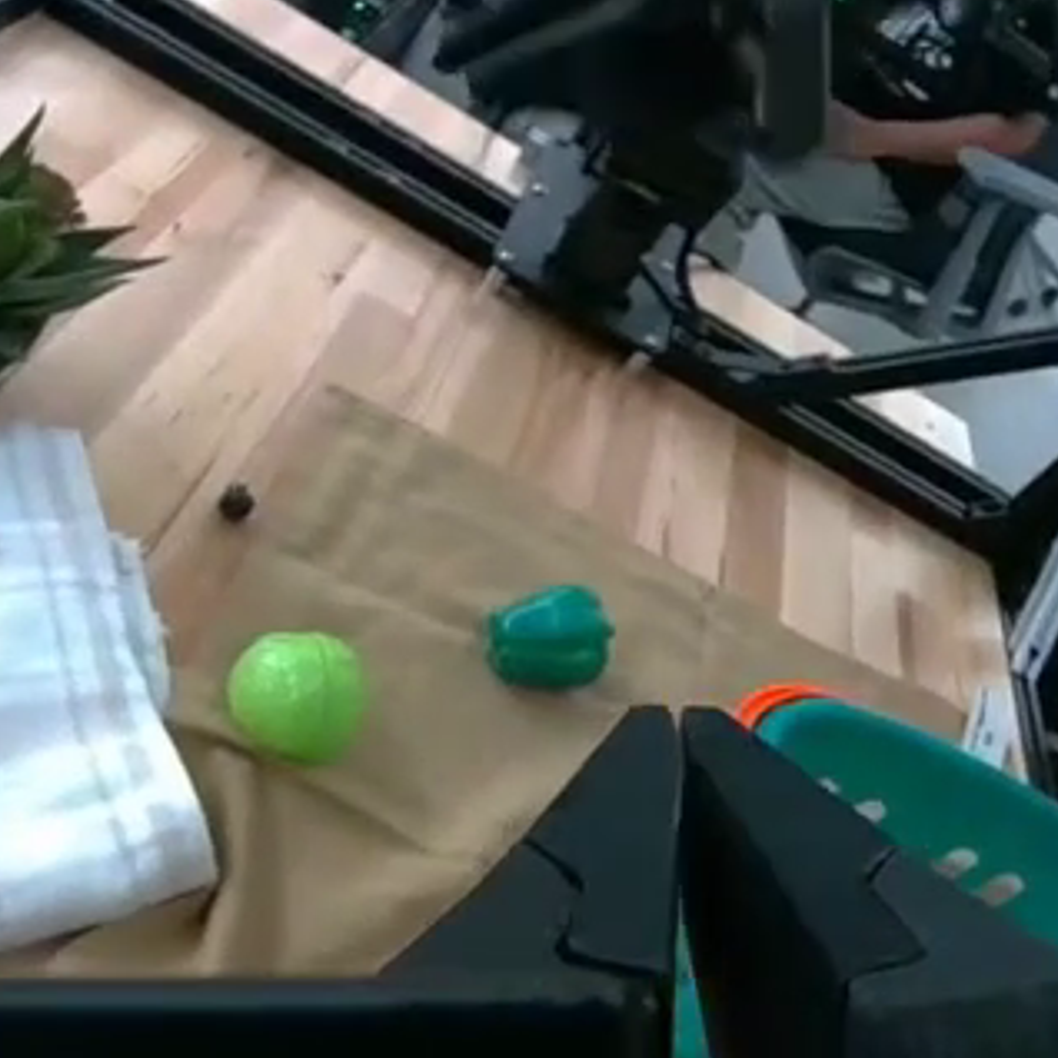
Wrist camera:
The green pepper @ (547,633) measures 0.055 meters across.
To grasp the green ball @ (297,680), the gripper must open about 0.049 meters.
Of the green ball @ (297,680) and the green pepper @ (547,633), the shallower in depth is the green ball.
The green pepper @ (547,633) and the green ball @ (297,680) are 0.123 meters apart.
